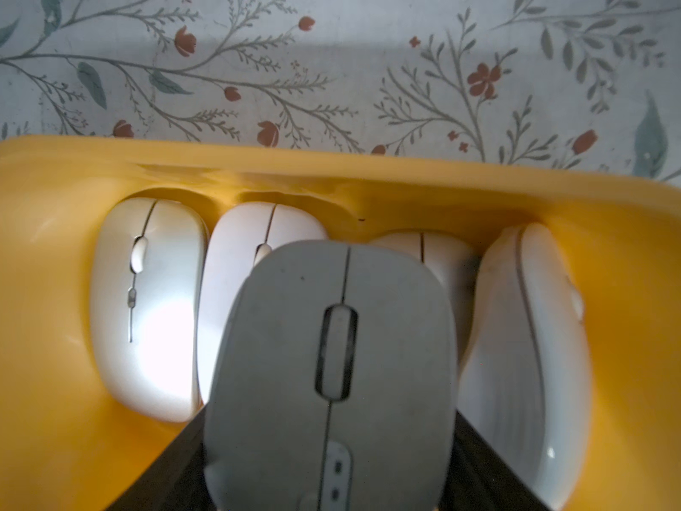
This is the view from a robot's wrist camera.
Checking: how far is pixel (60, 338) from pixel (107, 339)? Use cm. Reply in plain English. The distance separating pixel (60, 338) and pixel (107, 339) is roughly 1.7 centimeters.
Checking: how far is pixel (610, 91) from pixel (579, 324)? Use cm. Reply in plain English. The distance separating pixel (610, 91) and pixel (579, 324) is roughly 9.4 centimeters.
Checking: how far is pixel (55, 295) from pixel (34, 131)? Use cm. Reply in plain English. The distance separating pixel (55, 295) and pixel (34, 131) is roughly 9.8 centimeters.
